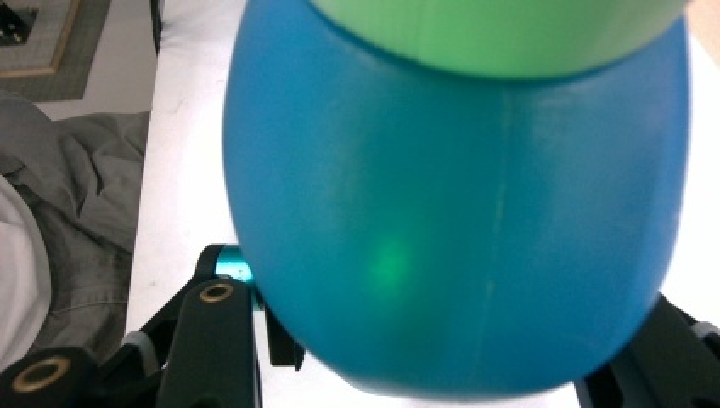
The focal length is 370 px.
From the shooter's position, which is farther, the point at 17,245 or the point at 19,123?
the point at 19,123

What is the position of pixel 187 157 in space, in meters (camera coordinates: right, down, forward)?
(-0.142, -0.040, 0.306)

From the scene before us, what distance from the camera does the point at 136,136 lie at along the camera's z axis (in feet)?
1.176

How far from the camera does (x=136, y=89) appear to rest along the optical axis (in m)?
1.210

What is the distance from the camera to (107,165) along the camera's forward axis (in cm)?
33.9

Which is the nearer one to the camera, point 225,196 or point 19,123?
point 225,196

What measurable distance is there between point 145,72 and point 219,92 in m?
1.147

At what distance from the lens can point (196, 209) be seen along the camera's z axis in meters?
0.285

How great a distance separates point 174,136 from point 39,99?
1.290m

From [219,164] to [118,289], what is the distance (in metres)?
0.153

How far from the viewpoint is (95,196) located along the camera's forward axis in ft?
1.046

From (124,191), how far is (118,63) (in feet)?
4.026

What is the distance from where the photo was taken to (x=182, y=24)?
0.372m

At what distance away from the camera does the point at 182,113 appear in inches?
12.85

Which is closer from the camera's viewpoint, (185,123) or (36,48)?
(185,123)

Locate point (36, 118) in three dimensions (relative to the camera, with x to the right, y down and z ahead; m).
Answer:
(-0.293, -0.079, 0.333)

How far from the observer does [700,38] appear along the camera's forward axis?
1.133ft
